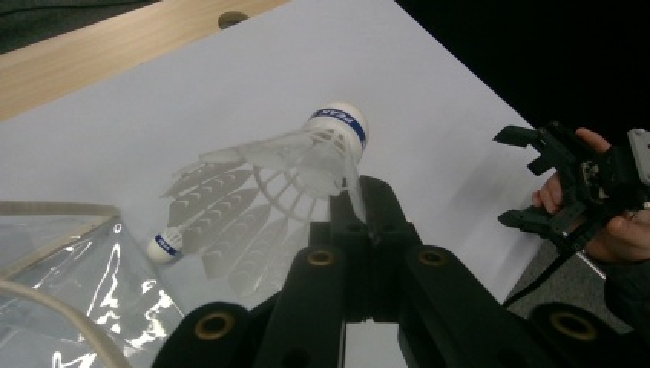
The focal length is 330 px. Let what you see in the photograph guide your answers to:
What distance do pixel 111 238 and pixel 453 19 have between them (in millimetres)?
651

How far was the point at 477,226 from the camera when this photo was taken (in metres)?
0.42

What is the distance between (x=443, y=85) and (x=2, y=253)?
21.91 inches

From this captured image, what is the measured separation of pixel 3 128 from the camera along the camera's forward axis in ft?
1.10

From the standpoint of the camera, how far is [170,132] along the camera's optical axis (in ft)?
1.23

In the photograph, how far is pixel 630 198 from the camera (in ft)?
1.01

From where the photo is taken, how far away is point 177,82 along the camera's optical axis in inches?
15.84

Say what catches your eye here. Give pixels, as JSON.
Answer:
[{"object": "white shuttlecock", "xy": [307, 154]}]

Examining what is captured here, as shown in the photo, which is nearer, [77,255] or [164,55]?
[77,255]

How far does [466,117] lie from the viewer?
0.49 metres

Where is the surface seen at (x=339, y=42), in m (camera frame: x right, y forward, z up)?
(0.021, 0.492, 0.211)

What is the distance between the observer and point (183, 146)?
37.3cm

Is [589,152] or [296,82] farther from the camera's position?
[296,82]

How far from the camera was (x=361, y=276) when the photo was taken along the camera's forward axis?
0.266 ft

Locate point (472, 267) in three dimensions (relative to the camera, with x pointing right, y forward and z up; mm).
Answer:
(177, 398, -100)

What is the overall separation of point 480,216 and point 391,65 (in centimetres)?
25.3

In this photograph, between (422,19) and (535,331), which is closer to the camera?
(535,331)

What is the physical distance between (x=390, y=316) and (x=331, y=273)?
0.02m
